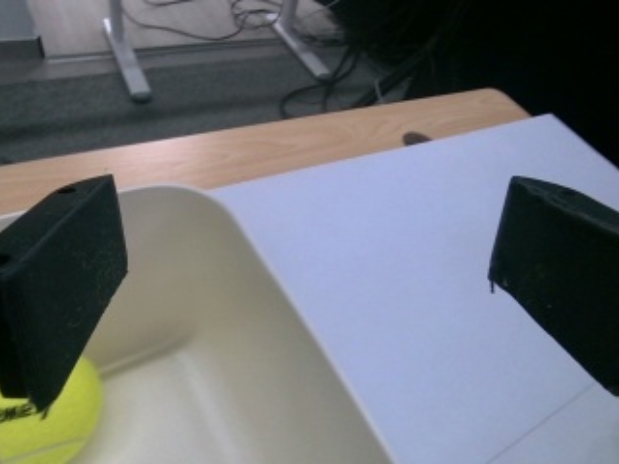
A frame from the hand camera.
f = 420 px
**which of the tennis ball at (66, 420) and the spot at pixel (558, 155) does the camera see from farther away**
The spot at pixel (558, 155).

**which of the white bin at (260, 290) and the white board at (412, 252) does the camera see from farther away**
The white board.

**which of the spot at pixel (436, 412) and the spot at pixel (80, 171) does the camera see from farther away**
The spot at pixel (80, 171).

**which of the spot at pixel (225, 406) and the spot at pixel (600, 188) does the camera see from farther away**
The spot at pixel (600, 188).

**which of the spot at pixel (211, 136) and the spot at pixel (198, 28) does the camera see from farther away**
The spot at pixel (198, 28).

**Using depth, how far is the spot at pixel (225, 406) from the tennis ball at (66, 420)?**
92 millimetres.

